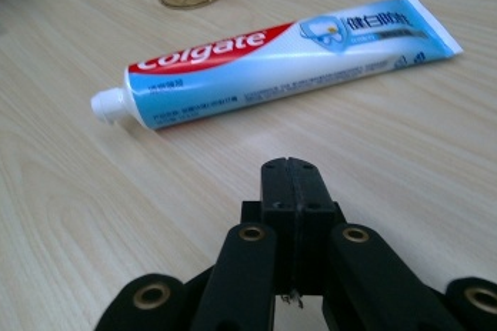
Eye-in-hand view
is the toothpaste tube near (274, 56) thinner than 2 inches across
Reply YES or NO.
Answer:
YES.
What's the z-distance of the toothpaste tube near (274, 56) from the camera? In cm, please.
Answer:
Roughly 16.8 centimeters.
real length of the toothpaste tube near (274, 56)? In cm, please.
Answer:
Roughly 20.7 centimeters.
